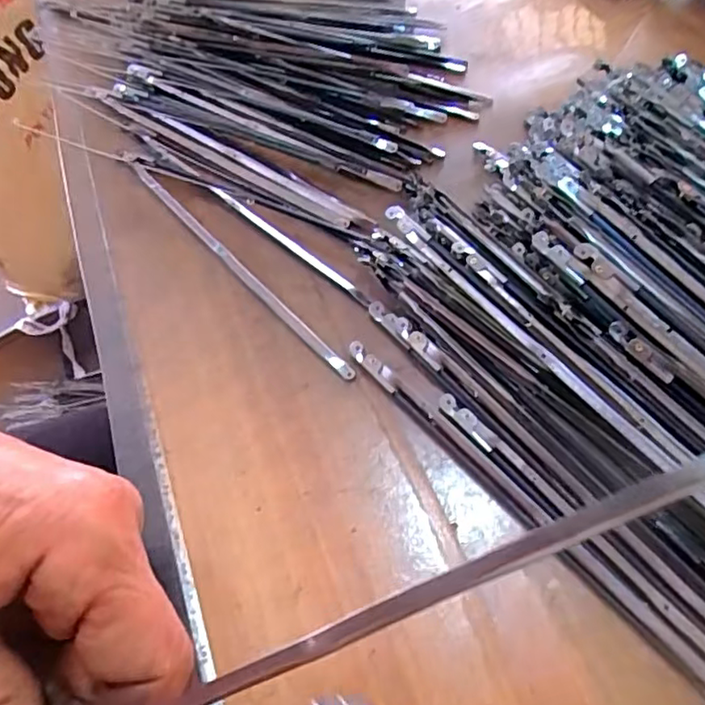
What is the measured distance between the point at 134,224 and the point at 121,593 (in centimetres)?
20.7

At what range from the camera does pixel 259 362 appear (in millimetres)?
262

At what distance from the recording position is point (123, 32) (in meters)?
0.38

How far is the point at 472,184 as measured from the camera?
0.31 m

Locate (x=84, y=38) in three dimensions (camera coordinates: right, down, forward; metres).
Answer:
(-0.171, -0.201, 0.387)

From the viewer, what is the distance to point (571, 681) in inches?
7.59

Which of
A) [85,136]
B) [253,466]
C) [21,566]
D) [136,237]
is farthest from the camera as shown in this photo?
[85,136]

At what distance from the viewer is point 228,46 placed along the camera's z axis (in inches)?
14.11

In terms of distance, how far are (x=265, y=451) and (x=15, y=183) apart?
719 mm

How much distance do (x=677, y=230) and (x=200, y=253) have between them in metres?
0.21

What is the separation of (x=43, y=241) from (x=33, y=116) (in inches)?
6.41

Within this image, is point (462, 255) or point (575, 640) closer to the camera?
point (575, 640)

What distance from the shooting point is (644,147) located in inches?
9.74

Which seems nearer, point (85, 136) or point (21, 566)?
point (21, 566)

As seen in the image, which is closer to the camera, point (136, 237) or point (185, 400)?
point (185, 400)

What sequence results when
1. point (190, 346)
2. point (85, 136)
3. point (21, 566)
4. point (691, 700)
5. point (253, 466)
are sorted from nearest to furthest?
point (21, 566)
point (691, 700)
point (253, 466)
point (190, 346)
point (85, 136)

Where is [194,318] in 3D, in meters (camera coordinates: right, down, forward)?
(-0.070, -0.016, 0.278)

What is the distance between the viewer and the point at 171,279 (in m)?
0.29

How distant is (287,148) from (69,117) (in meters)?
0.14

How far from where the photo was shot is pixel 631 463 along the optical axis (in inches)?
8.34

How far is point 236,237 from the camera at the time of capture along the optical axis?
0.30m

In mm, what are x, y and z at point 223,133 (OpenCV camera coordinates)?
(-71, -121, 334)

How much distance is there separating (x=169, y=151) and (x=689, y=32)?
1.067ft
